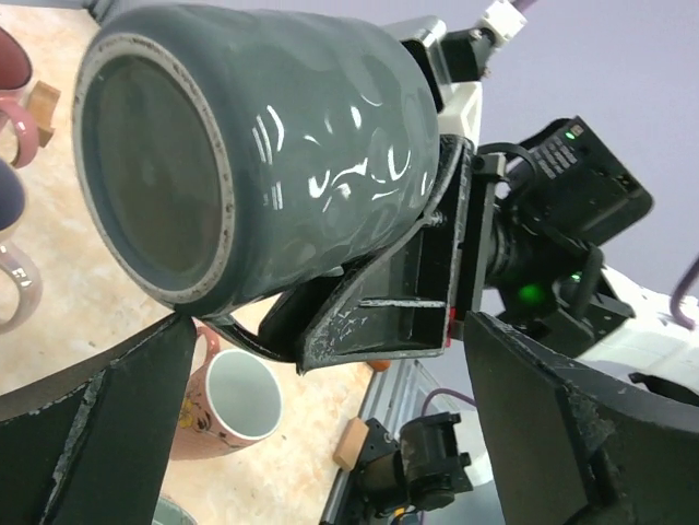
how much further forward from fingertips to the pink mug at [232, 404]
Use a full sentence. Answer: The forward distance from the fingertips along the approach axis to the pink mug at [232, 404] is 100 mm.
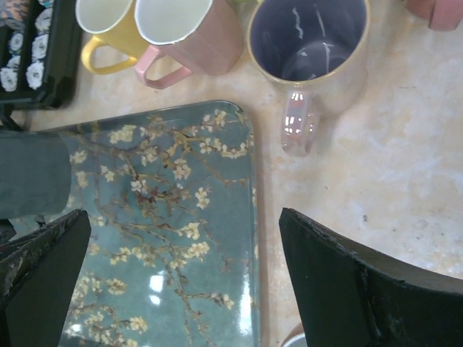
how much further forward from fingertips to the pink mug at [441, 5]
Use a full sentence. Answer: The forward distance from the fingertips along the approach axis to the pink mug at [441, 5] is 138 mm.
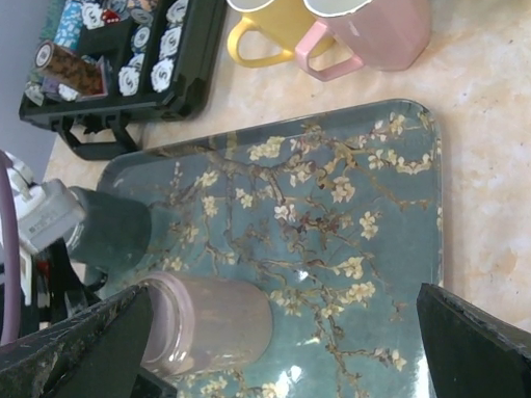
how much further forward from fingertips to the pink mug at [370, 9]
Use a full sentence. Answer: The forward distance from the fingertips along the approach axis to the pink mug at [370, 9] is 250 mm.
